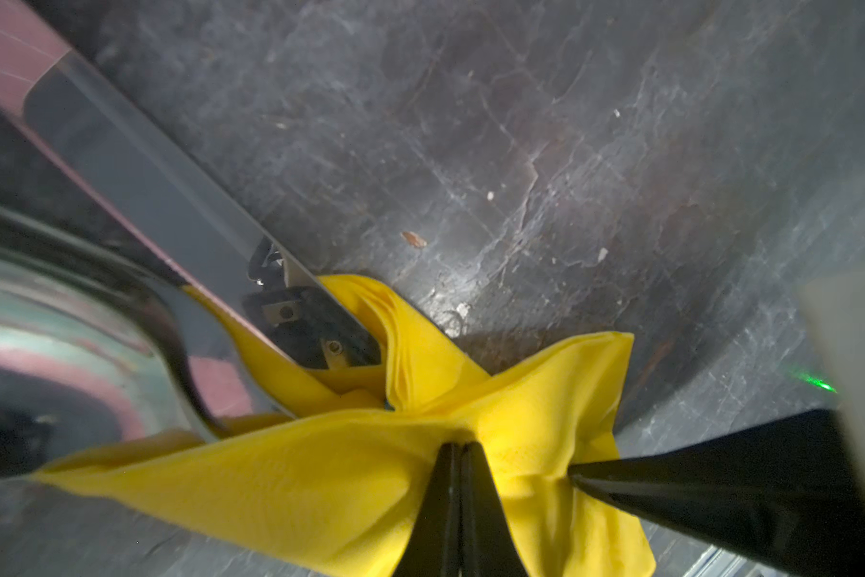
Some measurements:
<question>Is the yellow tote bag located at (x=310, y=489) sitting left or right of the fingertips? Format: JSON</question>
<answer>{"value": "left"}</answer>
